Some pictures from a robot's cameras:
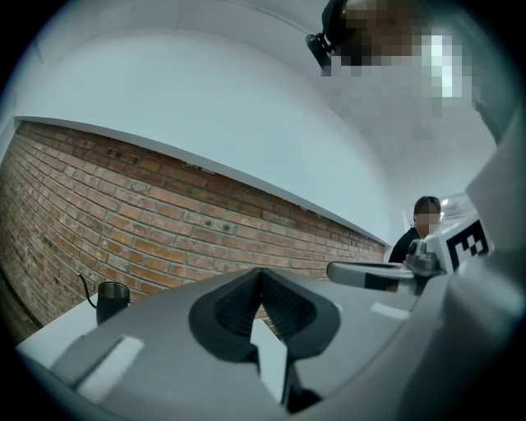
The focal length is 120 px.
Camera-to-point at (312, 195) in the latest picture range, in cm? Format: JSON {"value_cm": 64.1}
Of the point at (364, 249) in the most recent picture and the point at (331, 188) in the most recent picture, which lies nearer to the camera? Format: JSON {"value": "point at (331, 188) in the most recent picture"}
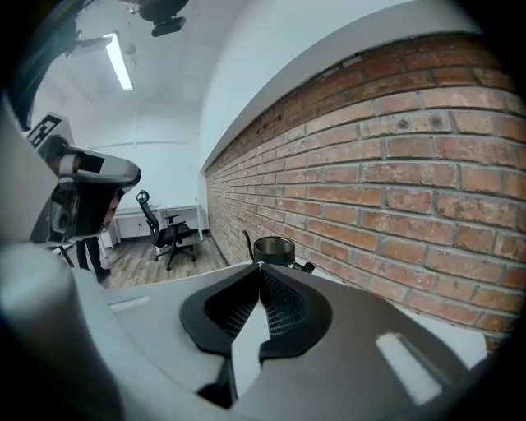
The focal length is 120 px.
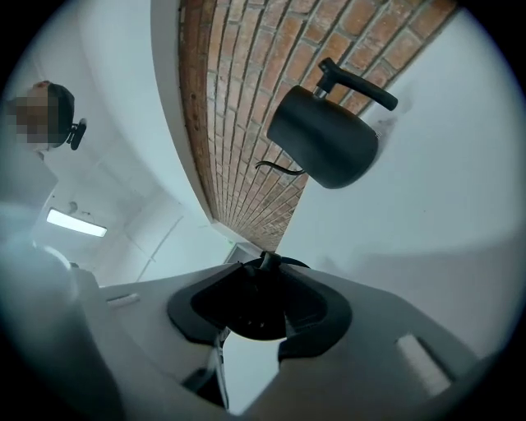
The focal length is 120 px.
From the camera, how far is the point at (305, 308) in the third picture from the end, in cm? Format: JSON {"value_cm": 5.7}
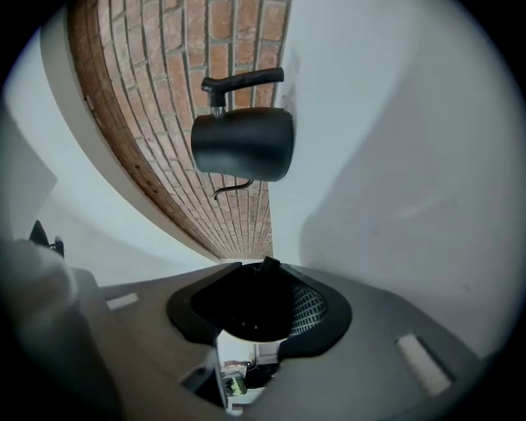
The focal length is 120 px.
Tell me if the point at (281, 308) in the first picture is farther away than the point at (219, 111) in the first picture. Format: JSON {"value": false}
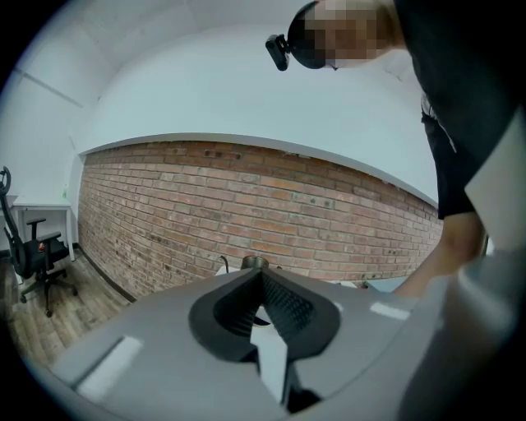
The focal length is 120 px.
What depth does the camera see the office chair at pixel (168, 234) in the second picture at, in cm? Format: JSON {"value_cm": 148.4}
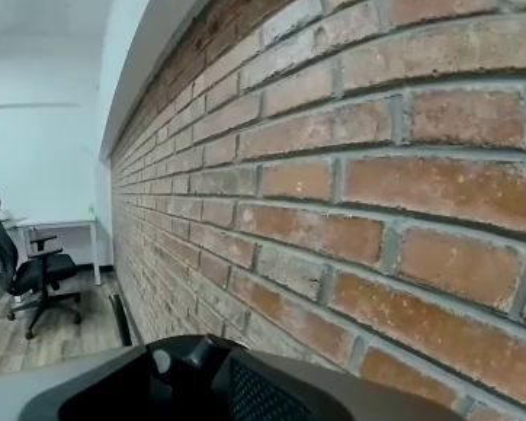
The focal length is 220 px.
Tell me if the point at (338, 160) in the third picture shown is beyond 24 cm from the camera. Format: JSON {"value": false}
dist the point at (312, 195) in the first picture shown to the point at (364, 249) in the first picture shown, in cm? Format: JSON {"value_cm": 115.8}
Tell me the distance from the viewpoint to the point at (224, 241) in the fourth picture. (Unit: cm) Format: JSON {"value_cm": 137.1}
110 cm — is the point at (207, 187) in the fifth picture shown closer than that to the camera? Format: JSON {"value": true}
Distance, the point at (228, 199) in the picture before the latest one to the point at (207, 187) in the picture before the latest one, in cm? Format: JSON {"value_cm": 14.7}
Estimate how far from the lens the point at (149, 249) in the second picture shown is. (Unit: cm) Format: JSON {"value_cm": 175.3}
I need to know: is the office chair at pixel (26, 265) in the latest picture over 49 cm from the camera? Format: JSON {"value": true}
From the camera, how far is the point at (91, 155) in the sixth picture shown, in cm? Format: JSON {"value_cm": 205.1}
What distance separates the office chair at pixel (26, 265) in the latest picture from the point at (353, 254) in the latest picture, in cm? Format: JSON {"value_cm": 204.2}
